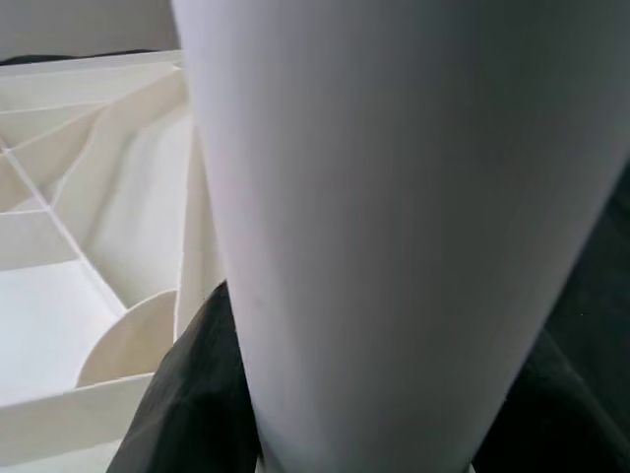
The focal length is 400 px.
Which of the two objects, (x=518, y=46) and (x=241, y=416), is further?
(x=241, y=416)

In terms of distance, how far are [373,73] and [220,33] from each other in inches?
0.66

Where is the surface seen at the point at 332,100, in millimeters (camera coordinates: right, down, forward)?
(2, -13, 40)

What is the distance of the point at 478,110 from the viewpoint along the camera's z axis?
1.55 inches

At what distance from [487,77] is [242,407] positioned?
55 millimetres

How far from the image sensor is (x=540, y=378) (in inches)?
2.35

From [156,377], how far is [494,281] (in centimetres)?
5.3

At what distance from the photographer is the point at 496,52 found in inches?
1.44

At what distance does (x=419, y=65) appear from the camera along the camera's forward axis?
0.123 ft

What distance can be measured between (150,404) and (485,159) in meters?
0.057

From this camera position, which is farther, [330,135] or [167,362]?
[167,362]

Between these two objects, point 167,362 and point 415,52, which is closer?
point 415,52

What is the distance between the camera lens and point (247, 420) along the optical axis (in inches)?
2.43

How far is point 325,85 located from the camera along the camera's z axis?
0.130 ft

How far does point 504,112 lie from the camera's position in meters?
0.040

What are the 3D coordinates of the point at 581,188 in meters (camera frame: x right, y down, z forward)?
(0.032, -0.005, 0.046)

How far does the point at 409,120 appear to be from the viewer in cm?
4.0

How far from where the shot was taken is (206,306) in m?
0.072

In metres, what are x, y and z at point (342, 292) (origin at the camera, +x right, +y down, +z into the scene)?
(0.004, 0.008, 0.052)

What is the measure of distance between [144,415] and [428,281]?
0.046 m

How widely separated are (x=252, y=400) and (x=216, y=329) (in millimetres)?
13
